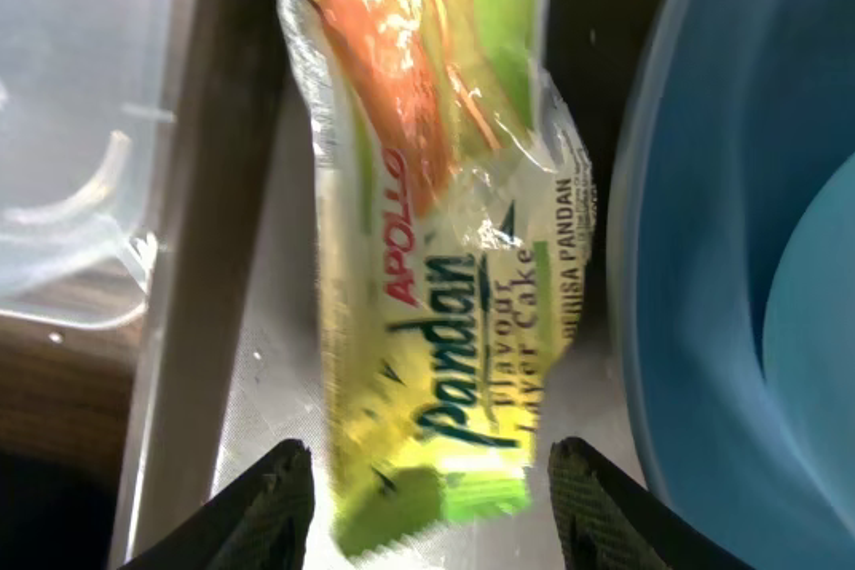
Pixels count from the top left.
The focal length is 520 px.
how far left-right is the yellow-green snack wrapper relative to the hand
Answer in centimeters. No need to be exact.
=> The off-center distance of the yellow-green snack wrapper from the gripper centerline is 1 centimetre right.
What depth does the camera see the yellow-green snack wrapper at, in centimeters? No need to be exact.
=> From the viewpoint of this photo, the yellow-green snack wrapper is 10 centimetres away.
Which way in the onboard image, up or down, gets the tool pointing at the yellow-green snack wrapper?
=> To line up on the yellow-green snack wrapper, the camera view shows the gripper should go up.
